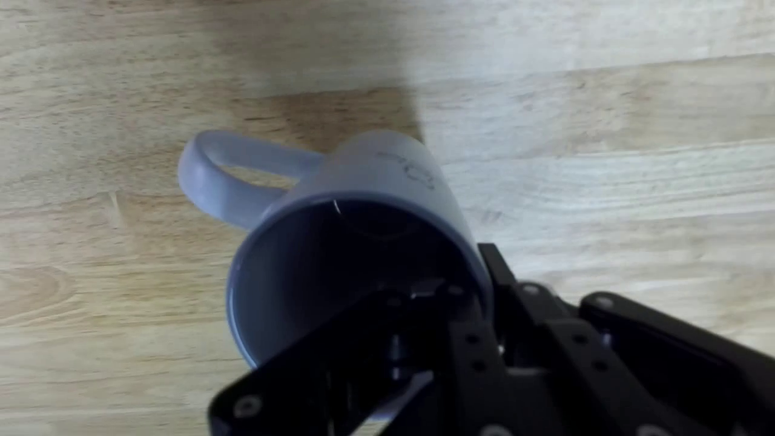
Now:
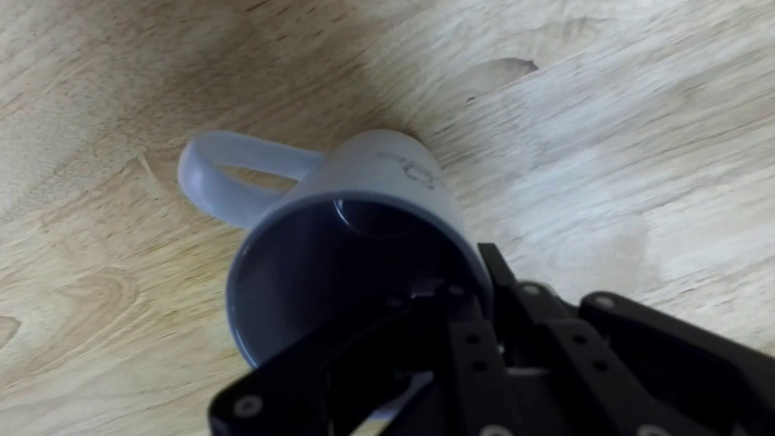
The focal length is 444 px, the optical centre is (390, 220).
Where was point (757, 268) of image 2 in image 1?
hidden
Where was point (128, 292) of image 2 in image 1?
[63, 290]
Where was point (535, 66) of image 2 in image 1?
hidden
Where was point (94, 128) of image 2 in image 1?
[73, 158]
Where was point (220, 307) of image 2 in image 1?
[148, 322]
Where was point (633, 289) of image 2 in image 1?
hidden
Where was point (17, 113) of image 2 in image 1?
[0, 123]
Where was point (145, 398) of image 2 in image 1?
[51, 374]
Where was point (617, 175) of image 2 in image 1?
hidden
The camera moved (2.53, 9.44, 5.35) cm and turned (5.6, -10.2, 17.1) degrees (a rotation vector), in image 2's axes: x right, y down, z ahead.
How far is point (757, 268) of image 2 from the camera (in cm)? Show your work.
In image 1: hidden, so can't triangulate
Estimated depth ≈ 27.0 cm
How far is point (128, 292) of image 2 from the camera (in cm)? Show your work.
In image 1: (63, 290)
Lens distortion: small
Without the rotation = (63, 290) rotated by (-5.6, 10.2, -17.1) degrees = (201, 402)
Shift in y = 402 − 292 = 110 px
Pixels from centre = 402 − 220 = 182 px
Depth = (focal length × move down − pixels from centre × move ahead) / shift = (444 × 9.44 − 182 × 5.35) / 110 = (4191.36 − 973.7) / 110 = 3217.66 / 110 = 29.3 cm
